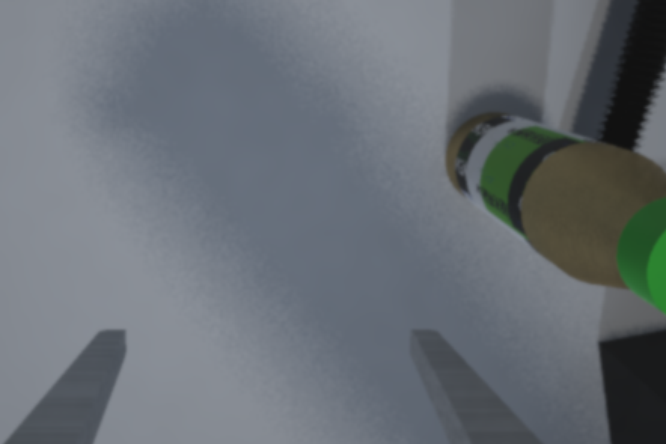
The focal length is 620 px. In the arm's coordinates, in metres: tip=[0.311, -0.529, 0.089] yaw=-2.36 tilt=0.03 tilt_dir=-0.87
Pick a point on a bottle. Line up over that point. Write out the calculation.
Bottle: pixel (603, 215)
Spot straight below the gripper: (259, 169)
Offset right in the image ~ 0.094 m
Offset up in the image ~ 0.012 m (measured parallel to the ground, though from here the point appears below the landing spot)
Image right, in the arm's axes = (cos(yaw), sin(yaw)) = (cos(-2.36), sin(-2.36)) = (-0.710, -0.704)
Image up, in the arm's axes = (-sin(yaw), cos(yaw)) = (0.704, -0.710)
Move = offset right * image right + offset up * image up = 0.094 * (-0.710, -0.704) + 0.012 * (0.704, -0.710) = (-0.058, -0.075) m
New position = tip + move = (0.311, -0.529) + (-0.058, -0.075) = (0.253, -0.604) m
Length of the move = sqrt((-0.058)**2 + (-0.075)**2) = 0.095 m
Lined up already (within 0.02 m)? 0.095 >= 0.02, so no
